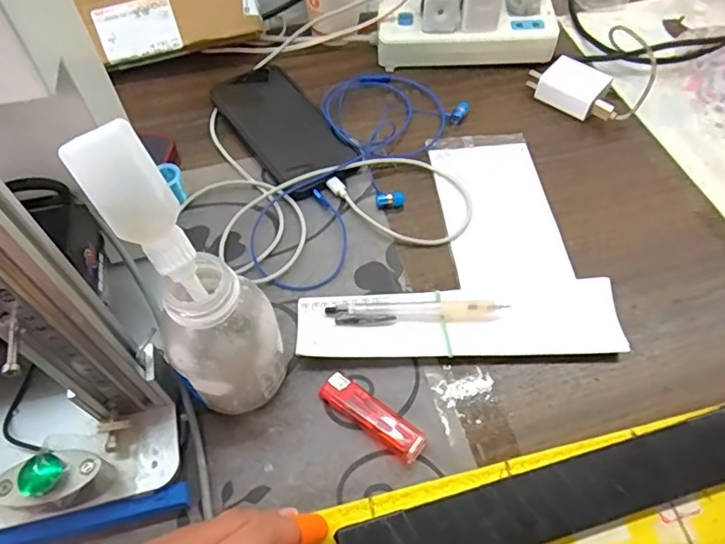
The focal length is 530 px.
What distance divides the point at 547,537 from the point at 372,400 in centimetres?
13.5

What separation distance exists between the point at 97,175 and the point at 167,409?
17.4 centimetres

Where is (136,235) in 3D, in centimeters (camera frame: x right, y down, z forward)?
(-11.0, -1.8, 25.7)

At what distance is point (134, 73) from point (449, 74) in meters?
0.344

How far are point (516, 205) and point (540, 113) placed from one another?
0.131 meters

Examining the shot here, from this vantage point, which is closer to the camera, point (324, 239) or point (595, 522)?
point (595, 522)

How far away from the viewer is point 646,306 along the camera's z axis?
41.8cm

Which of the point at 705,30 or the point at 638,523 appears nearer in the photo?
the point at 638,523

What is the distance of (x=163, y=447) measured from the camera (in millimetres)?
335

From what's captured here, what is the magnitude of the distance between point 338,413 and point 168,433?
11.3 centimetres

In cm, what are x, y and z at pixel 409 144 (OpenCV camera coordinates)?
(4.6, -12.4, 51.4)

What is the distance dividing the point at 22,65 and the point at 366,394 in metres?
0.271

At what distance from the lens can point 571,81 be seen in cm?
52.7

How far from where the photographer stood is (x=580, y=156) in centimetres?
50.9

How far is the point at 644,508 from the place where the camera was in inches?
12.72

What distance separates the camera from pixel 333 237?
453 millimetres

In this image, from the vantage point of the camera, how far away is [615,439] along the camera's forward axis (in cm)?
34.6

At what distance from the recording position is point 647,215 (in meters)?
0.471

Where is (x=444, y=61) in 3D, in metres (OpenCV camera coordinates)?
(0.089, -0.229, 0.574)

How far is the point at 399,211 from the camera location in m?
0.472

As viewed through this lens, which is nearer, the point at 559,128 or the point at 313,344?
the point at 313,344

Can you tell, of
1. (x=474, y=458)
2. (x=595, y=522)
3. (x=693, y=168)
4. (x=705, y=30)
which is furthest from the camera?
(x=705, y=30)

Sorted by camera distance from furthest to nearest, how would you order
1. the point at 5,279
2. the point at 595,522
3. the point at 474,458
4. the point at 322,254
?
1. the point at 322,254
2. the point at 474,458
3. the point at 595,522
4. the point at 5,279
